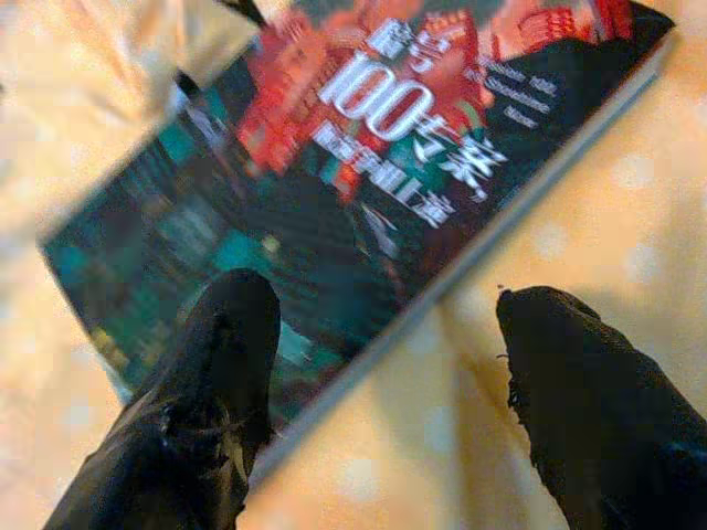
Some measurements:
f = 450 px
Of the surface at (53, 409) and the surface at (534, 31), the one farther from the camera is the surface at (53, 409).
When the surface at (341, 33) and the book seen at (363, 189) are compared by camera distance, the farther is the surface at (341, 33).
In this image, the depth of the surface at (172, 140) is roughly 182 millimetres.
Seen from the camera, the surface at (204, 175) lies at a depth of 168 millimetres.
The distance from the camera to the surface at (210, 171) is 168 millimetres.
The surface at (356, 436) lies at roughly 132 millimetres from the camera.
